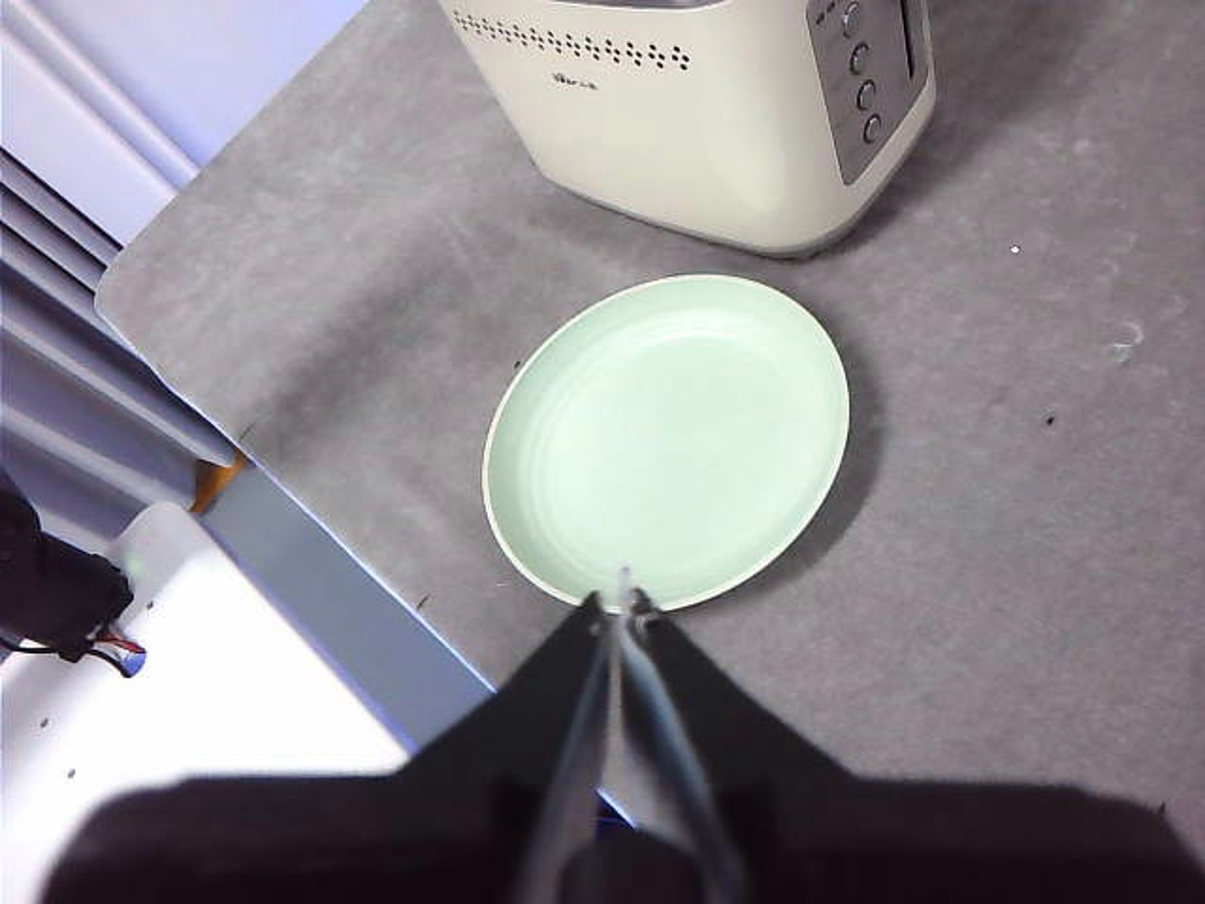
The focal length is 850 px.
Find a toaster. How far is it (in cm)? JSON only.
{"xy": [716, 113], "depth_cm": 39.8}
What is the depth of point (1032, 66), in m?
0.493
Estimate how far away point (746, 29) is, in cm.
35.6
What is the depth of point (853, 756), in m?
0.346
